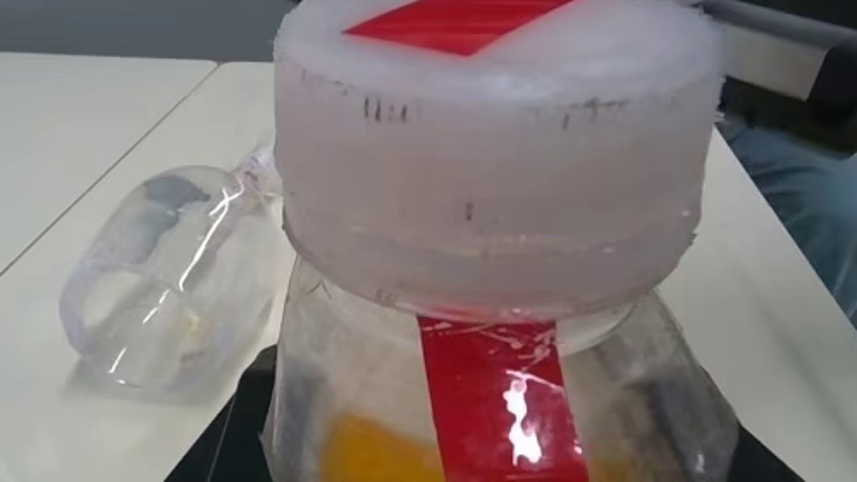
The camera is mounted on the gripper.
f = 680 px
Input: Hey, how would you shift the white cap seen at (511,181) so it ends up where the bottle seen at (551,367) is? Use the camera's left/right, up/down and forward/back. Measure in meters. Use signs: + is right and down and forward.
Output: [+0.004, +0.015, +0.006]
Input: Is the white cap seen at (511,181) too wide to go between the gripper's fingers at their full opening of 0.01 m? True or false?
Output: True
